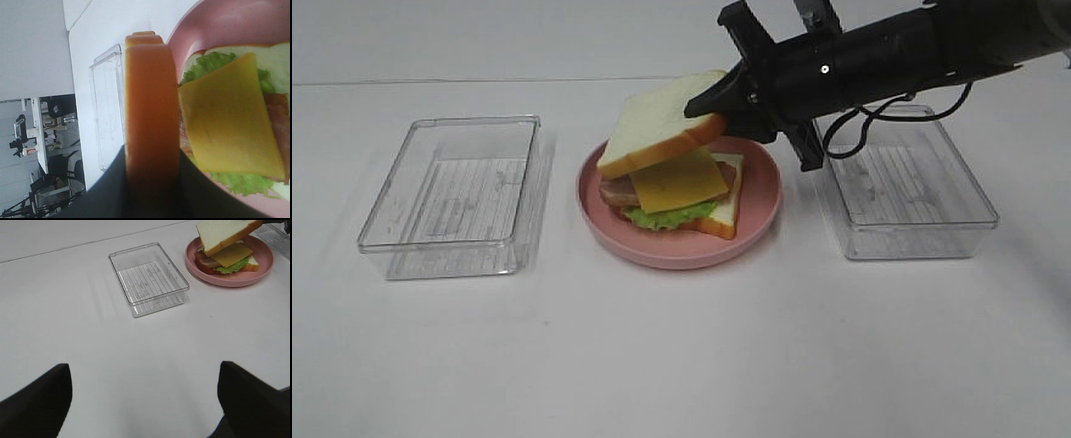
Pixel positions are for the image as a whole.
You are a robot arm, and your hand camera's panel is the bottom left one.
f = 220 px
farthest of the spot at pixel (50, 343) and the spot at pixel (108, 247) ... The spot at pixel (108, 247).
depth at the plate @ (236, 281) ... 50 cm.
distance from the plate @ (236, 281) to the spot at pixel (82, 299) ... 35 cm.
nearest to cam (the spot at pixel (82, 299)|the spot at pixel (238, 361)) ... The spot at pixel (238, 361).
